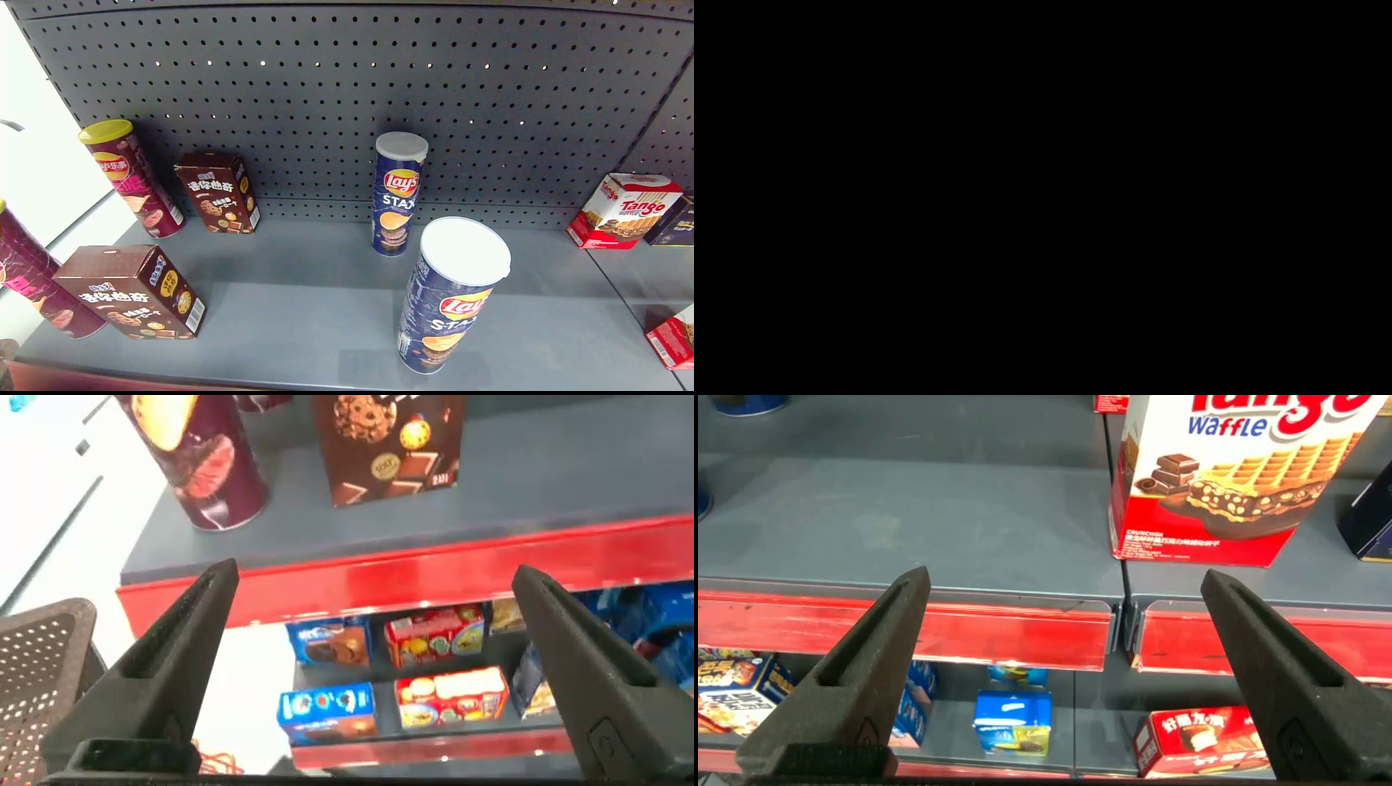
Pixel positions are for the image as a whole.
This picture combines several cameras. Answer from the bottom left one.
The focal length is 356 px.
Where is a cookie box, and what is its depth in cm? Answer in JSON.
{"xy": [391, 444], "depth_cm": 21.8}
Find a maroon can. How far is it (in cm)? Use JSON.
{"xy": [200, 455], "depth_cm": 21.0}
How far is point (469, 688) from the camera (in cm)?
48.3
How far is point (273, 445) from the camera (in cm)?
31.8
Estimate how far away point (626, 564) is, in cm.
21.8
